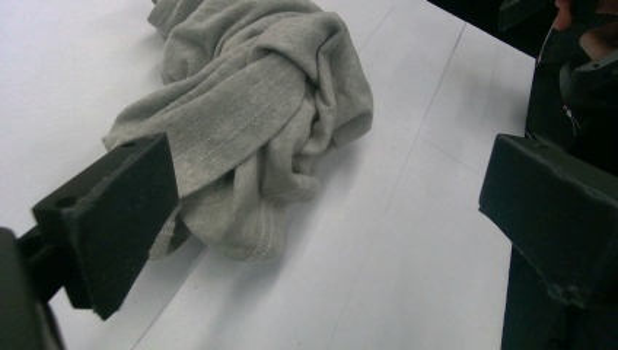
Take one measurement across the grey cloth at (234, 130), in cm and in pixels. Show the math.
True size ≈ 15.4 cm
Edges: (111, 130), (368, 130)
Apparent size = 368 - 111 = 257 px
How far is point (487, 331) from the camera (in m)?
0.218
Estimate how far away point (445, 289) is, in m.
0.226
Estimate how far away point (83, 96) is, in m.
0.227
